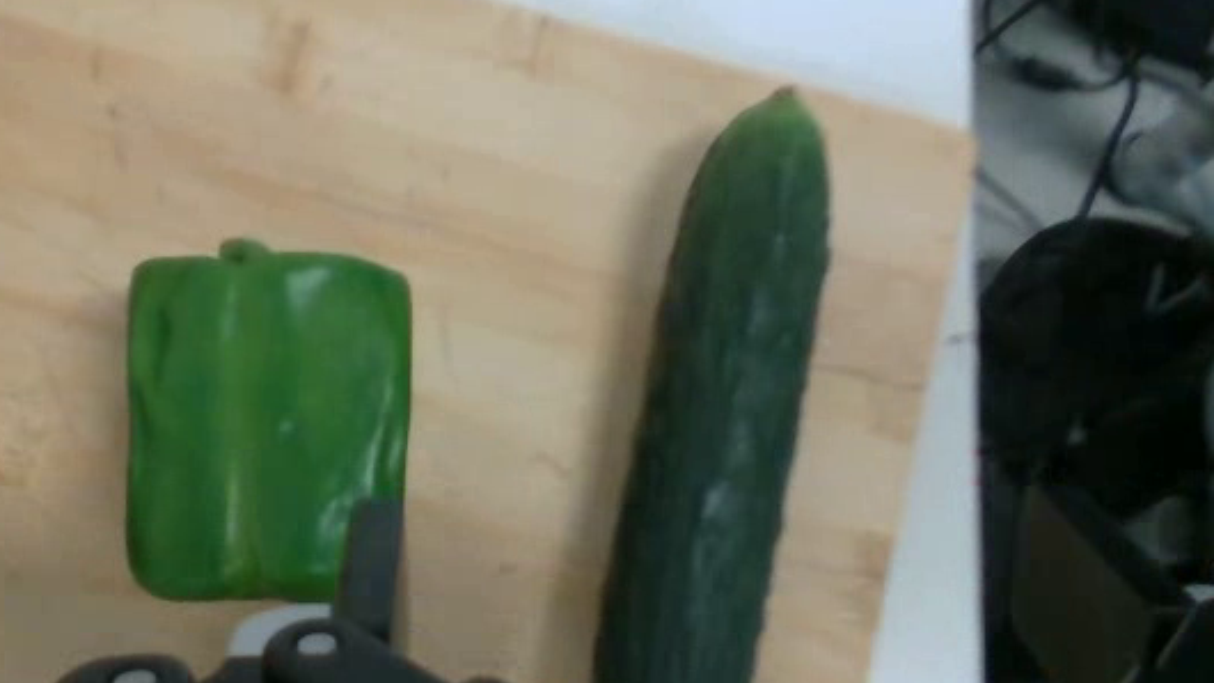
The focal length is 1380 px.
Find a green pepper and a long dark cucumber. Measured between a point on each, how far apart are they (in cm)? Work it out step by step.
Green pepper: pixel (269, 422), depth ≈ 29.4 cm
Long dark cucumber: pixel (722, 422), depth ≈ 31.9 cm
Gap across the image ≈ 10.1 cm
Depth gap = 31.9 − 29.4 = 2.5 cm
Straight-line distance = √(gap across the image² + depth gap²) = √(10.1² + 2.5²) = 10.4 cm
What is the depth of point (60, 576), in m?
0.342
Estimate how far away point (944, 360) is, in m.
0.383
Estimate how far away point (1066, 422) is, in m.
0.818
